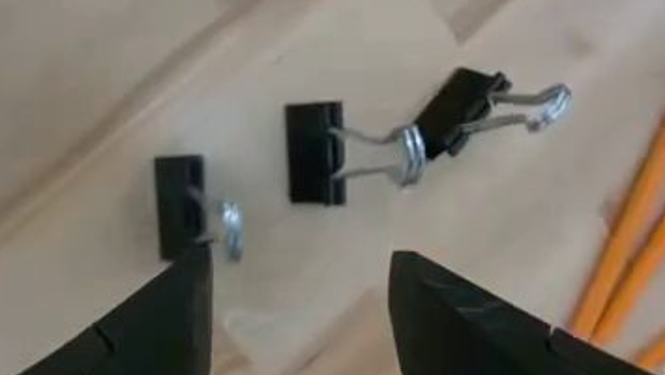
camera depth of the point at (x=171, y=130) = 19 cm
the point at (x=652, y=75) depth = 27 cm
closer to viewer the point at (x=572, y=2) vs the point at (x=184, y=220) = the point at (x=184, y=220)
d(the point at (x=551, y=188), the point at (x=184, y=220)) = 15 cm
estimated 3D distance, the point at (x=171, y=130) to the point at (x=572, y=2) = 16 cm
the point at (x=652, y=75) / the point at (x=465, y=199) distance = 10 cm
the point at (x=381, y=194) distance from lens = 22 cm
the point at (x=465, y=199) depth from viewpoint = 24 cm
